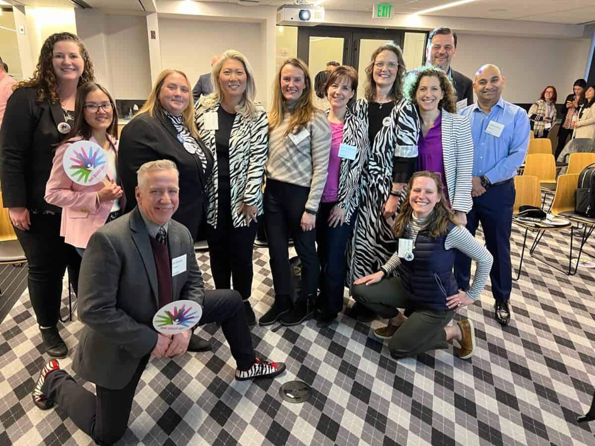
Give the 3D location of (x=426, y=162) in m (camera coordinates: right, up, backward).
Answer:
(0.75, 0.35, -2.12)

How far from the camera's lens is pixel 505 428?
1.64 m

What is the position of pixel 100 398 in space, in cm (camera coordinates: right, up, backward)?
(-74, -66, -137)

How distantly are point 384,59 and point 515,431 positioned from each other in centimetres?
195

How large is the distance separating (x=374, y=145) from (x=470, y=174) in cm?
58

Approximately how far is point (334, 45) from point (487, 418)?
7799 millimetres

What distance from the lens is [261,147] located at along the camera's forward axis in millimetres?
1992

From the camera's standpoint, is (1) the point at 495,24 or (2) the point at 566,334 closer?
(2) the point at 566,334

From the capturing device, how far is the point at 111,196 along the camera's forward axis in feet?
5.37

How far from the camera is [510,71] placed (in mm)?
8859

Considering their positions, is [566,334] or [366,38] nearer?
[566,334]

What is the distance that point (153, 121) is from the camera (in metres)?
1.70

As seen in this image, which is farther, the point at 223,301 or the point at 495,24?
the point at 495,24

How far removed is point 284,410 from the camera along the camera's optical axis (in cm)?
171

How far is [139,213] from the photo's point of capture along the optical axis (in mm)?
1311

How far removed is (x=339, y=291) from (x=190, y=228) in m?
1.01

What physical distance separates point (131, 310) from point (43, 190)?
860 millimetres

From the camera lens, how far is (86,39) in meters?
5.89

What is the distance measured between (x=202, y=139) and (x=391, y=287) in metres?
1.35

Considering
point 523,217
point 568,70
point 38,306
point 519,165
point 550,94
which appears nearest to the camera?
point 38,306

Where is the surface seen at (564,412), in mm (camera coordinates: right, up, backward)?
(1268, -903, -1736)

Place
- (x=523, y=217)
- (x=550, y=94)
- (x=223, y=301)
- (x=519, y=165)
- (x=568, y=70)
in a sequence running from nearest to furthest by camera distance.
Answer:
(x=223, y=301) → (x=519, y=165) → (x=523, y=217) → (x=550, y=94) → (x=568, y=70)

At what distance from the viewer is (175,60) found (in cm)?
713
